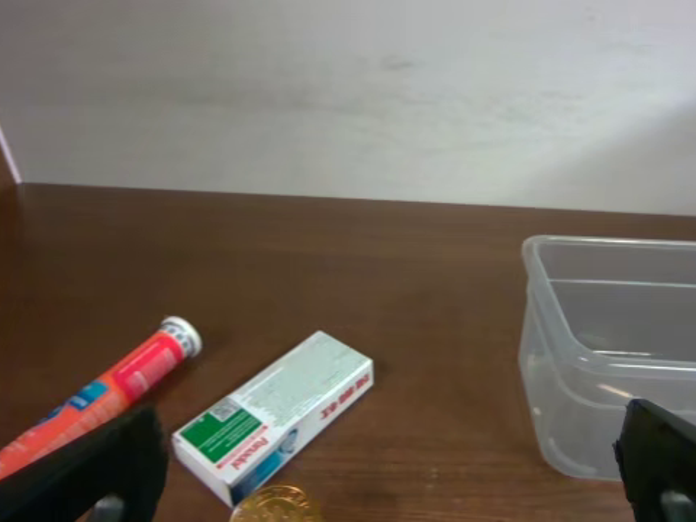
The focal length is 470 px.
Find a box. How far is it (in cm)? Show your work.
Position in the image: (248, 434)
Opposite edges: (196, 475), (358, 353)
Span in the image = √((358 - 196)² + (475 - 353)²) = 203 px
Physical span ≈ 12.2 cm
Depth = focal length · physical span / span in the image = 470 · 12.2 / 203 = 28.2 cm
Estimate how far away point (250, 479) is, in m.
0.257
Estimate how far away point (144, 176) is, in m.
0.647
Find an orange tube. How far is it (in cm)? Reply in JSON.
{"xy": [108, 396], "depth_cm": 29.1}
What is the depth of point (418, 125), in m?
0.588
